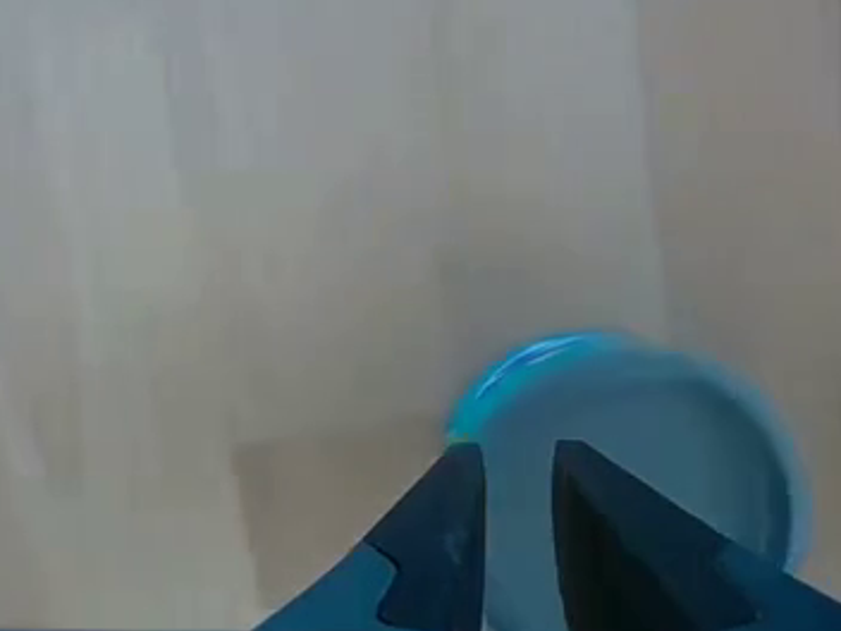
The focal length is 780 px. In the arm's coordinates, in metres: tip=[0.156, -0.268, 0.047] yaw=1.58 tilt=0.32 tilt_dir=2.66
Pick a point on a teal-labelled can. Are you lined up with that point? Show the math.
Teal-labelled can: at (591, 388)
Going straight down, the gripper lands at: (445, 414)
Error right in the image ~ 0.027 m
Error up in the image ~ 0.007 m
Image right, in the arm's axes = (cos(yaw), sin(yaw)) = (cos(1.58), sin(1.58)) = (-0.009, 1.000)
Image up, in the arm's axes = (-sin(yaw), cos(yaw)) = (-1.000, -0.009)
Move = error right * image right + error up * image up = 0.027 * (-0.009, 1.000) + 0.007 * (-1.000, -0.009) = (-0.007, 0.027) m
Goal = tip + move = (0.156, -0.268) + (-0.007, 0.027) = (0.149, -0.241) m
Length of the move = sqrt((-0.007)**2 + 0.027**2) = 0.028 m
Lined up (within 0.02 m)? 0.028 >= 0.02, so no
